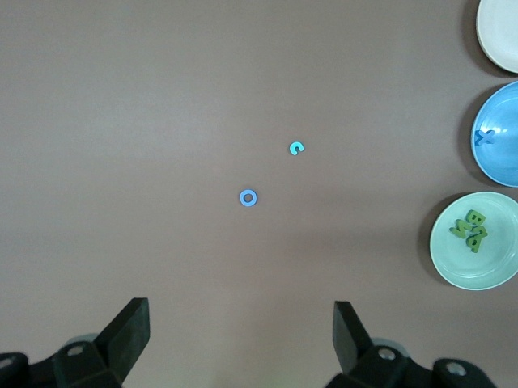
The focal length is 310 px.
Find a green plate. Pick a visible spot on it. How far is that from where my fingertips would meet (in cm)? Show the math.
Where the fingertips would meet: pixel (241, 315), depth ≈ 16.4 cm
Green plate: pixel (475, 260), depth ≈ 63.1 cm
Forward = object depth − fingertip depth = 63.1 − 16.4 = 46.7 cm
Right of the fingertips ≈ 44.4 cm
Down from the fingertips ≈ 6.6 cm
Total distance = √(forward² + right² + down²) = √(46.7² + 44.4² + 6.6²) = 64.8 cm
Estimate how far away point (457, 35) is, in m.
0.578
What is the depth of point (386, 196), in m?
0.618
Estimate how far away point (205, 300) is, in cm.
64.4
